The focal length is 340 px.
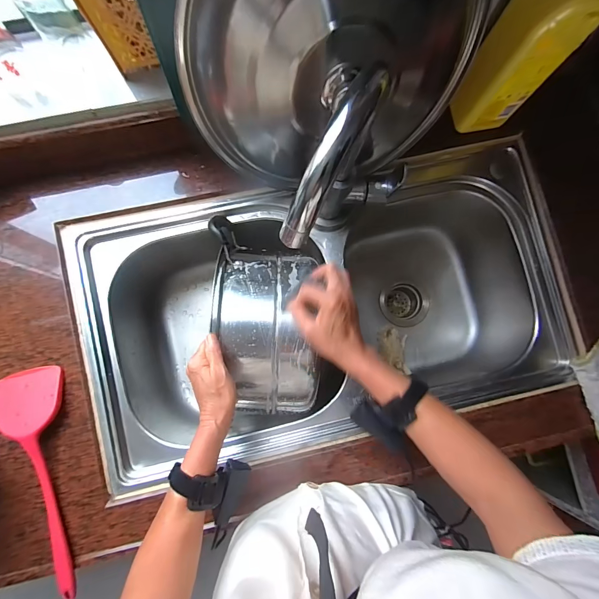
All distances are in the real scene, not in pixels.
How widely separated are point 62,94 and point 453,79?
55.4cm

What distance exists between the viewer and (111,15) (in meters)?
0.401

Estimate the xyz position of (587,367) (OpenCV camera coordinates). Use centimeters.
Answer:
(44.8, 10.9, 51.7)

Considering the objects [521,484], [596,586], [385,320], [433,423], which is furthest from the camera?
[385,320]

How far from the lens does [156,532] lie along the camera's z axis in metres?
0.334

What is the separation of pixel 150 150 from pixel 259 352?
1.154 ft

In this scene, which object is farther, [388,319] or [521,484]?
[388,319]

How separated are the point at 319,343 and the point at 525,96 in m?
0.474

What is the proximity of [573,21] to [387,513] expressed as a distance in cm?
59.8

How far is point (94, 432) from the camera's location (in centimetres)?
48.7

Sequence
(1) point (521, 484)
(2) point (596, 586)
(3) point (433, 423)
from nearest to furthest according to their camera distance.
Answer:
(2) point (596, 586) < (1) point (521, 484) < (3) point (433, 423)

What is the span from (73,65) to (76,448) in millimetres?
568

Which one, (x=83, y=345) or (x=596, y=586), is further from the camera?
(x=83, y=345)

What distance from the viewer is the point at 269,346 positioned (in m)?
0.449

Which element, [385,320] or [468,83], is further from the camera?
[385,320]

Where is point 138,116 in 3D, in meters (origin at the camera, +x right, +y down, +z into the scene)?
(-0.223, -0.251, 0.486)

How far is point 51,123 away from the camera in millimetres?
494

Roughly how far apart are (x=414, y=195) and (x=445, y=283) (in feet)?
0.777

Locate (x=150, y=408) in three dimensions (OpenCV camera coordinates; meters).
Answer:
(-0.259, 0.193, 0.572)

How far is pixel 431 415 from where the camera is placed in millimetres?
361

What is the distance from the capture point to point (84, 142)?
49.8 centimetres

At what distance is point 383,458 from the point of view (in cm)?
49.1

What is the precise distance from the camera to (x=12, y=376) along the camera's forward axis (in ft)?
1.606
